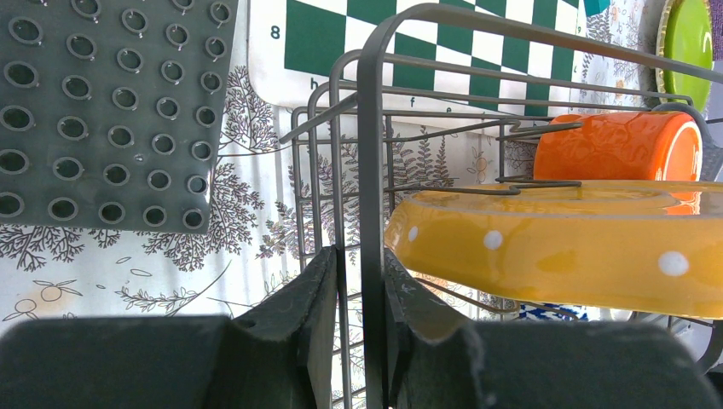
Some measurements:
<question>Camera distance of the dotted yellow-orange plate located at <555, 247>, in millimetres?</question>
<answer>Its depth is about 114 millimetres.</answer>
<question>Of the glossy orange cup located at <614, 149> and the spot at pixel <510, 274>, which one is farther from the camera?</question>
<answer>The glossy orange cup located at <614, 149> lies farther out.</answer>
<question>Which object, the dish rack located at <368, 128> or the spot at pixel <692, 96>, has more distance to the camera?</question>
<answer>The farther one is the spot at pixel <692, 96>.</answer>
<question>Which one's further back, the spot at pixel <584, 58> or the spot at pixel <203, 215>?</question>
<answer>The spot at pixel <584, 58> is further.</answer>
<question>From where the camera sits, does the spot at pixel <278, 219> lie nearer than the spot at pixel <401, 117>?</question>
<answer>Yes.</answer>
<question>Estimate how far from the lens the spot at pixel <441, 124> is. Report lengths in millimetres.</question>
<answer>It's roughly 268 millimetres from the lens.</answer>
